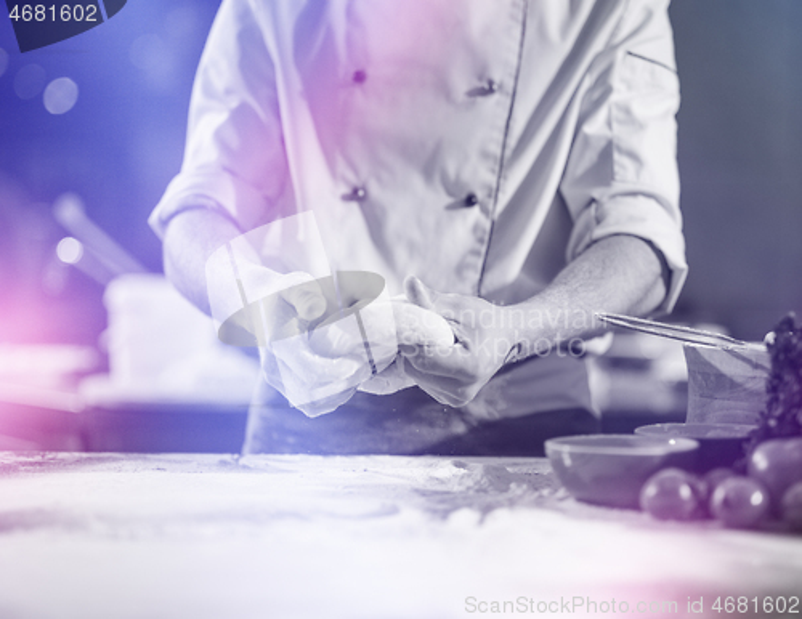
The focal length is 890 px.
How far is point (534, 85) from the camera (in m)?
0.828
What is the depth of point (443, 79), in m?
0.829
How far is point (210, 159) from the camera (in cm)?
86.1
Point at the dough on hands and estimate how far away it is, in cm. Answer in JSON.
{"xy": [414, 335], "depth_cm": 67.4}
